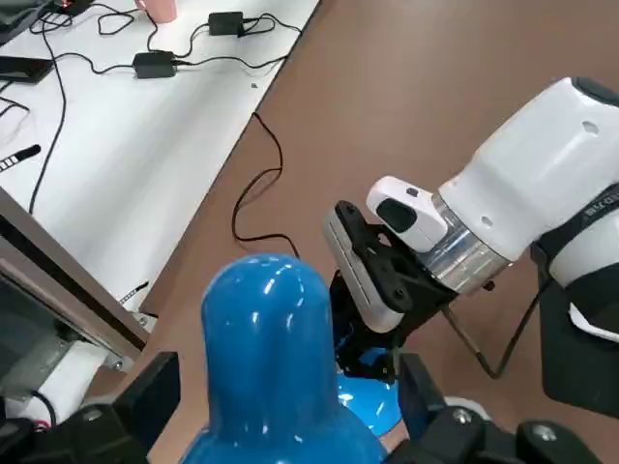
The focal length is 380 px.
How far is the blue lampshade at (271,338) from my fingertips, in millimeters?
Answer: ~26 millimeters
